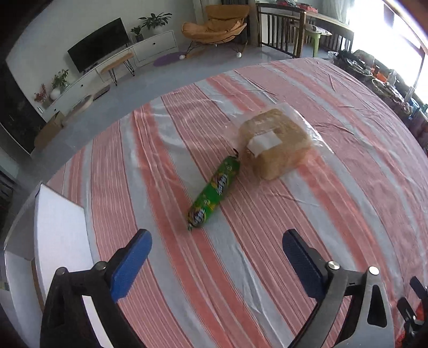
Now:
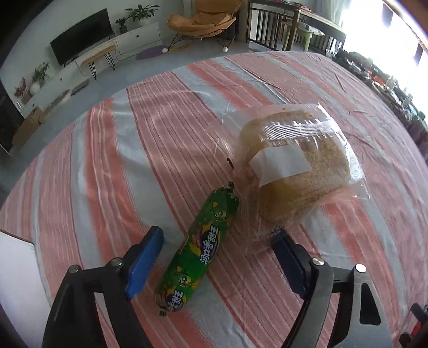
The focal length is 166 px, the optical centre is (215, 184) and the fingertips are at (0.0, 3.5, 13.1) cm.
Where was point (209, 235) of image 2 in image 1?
[222, 178]
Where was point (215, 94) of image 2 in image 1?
[227, 101]
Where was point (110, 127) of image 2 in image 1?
[153, 124]
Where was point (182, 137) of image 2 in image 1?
[205, 130]
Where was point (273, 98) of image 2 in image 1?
[268, 102]
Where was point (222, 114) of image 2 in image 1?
[231, 115]
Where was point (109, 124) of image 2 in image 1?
[152, 122]
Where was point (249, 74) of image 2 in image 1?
[252, 84]
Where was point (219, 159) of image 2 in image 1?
[229, 142]
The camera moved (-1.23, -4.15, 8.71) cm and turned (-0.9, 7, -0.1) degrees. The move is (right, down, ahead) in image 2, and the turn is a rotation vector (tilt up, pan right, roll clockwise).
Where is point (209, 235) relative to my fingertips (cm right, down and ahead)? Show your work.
Same point in image 1: (222, 178)
Lens distortion: small
Corrected for the turn = (222, 178) rotated by (0.9, -7, 0.1) degrees = (202, 175)
Shift in y = 175 - 235 = -60 px
Pixels from centre = 175 - 184 = -9 px
Depth = (focal length * move down - pixels from centre * move ahead) / shift = (166 * (-4.15) - (-9) * 8.71) / (-60) = (-688.9 - (-78.39)) / (-60) = -610.51 / (-60) = 10.2 cm
Right of the camera = (x - centre x) * depth / focal length = (209 - 215) * 10.2 / 166 = -0.4 cm
Down from the camera = (y - centre y) * depth / focal length = (235 - 184) * 10.2 / 166 = 3.1 cm
From the fingertips = (right, down, depth) - fingertips = (-0.4, 3.1, 10.2) - (0.0, 3.5, 13.1) = (-0.4, -0.4, -2.9) cm
Would closing now pinch that exact spot? maybe
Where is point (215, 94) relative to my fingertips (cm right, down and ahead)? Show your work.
Same point in image 1: (227, 101)
Lens distortion: too large to triangulate
Depth ≈ 19.2 cm
Right of the camera ≈ -0.1 cm
Down from the camera ≈ -11.7 cm
From the fingertips = (right, down, depth) - fingertips = (-0.1, -11.7, 19.2) - (0.0, 3.5, 13.1) = (-0.1, -15.2, 6.1) cm
Would closing now pinch that exact spot? no
